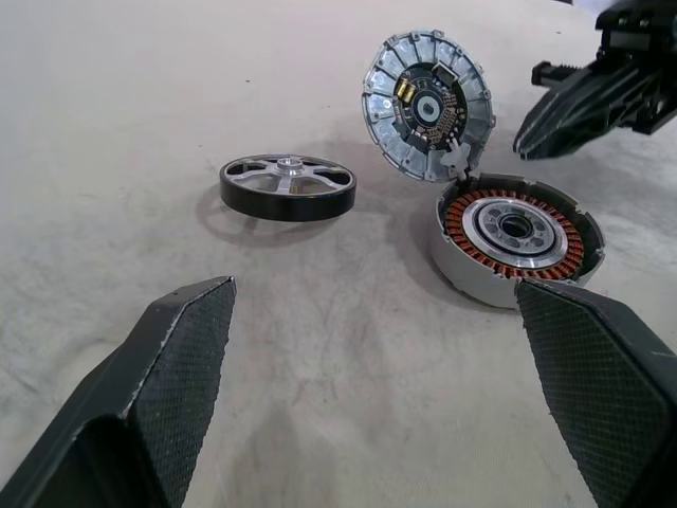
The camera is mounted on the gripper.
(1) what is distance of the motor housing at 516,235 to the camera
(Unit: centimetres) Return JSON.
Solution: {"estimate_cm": 23.6}
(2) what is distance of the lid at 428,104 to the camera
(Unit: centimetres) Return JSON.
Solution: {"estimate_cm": 25.8}
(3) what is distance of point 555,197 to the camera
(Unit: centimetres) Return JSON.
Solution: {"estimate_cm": 25.4}
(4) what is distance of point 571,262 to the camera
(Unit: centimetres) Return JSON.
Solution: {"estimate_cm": 22.3}
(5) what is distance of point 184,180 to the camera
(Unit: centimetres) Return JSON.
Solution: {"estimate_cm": 27.7}
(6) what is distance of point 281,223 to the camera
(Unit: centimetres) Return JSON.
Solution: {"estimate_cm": 25.8}
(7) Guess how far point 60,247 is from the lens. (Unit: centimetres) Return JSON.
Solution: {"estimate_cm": 23.3}
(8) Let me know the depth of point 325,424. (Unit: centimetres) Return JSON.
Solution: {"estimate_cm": 17.7}
